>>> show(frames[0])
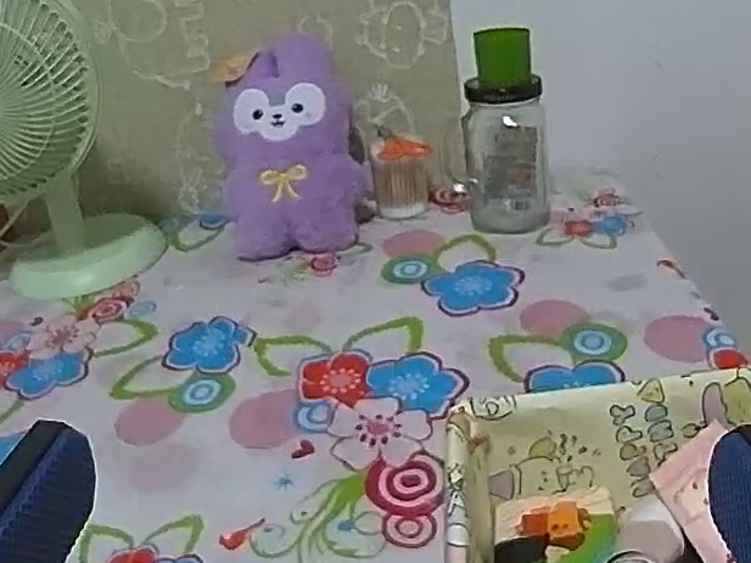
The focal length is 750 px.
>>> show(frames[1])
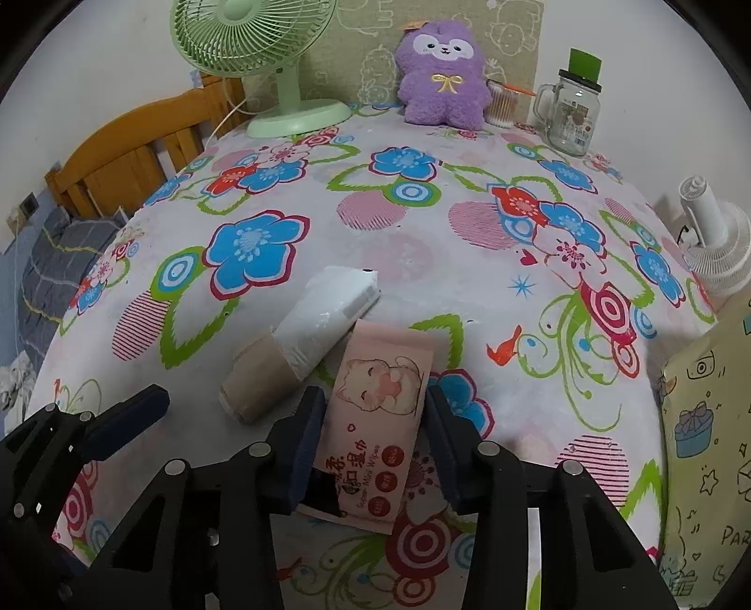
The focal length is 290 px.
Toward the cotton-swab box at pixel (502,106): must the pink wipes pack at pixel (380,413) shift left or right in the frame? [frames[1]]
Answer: right
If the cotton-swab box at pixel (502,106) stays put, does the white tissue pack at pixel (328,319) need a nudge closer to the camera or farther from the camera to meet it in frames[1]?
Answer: farther
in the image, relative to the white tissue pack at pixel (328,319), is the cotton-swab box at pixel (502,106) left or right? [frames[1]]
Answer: right
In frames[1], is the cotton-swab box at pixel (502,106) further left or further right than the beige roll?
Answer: right
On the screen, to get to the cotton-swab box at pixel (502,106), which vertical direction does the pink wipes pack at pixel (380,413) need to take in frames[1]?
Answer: up
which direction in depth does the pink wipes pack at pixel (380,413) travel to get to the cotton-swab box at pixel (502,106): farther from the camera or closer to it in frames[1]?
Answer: farther
